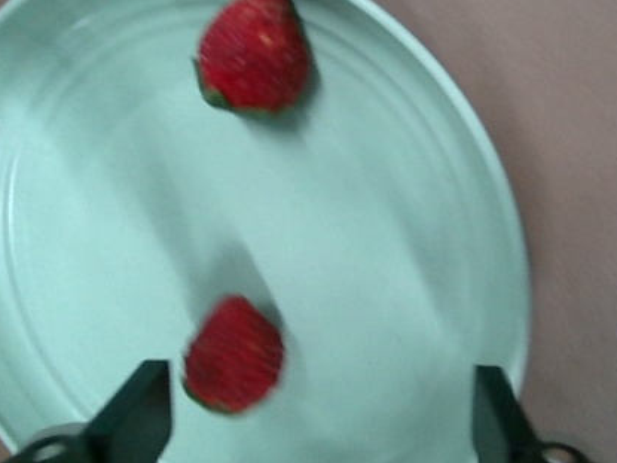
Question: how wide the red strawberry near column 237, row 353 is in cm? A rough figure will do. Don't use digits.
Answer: Three centimetres.

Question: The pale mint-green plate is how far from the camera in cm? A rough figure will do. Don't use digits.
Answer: Twenty centimetres.

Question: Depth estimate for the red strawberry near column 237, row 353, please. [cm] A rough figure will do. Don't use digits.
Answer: Eighteen centimetres.

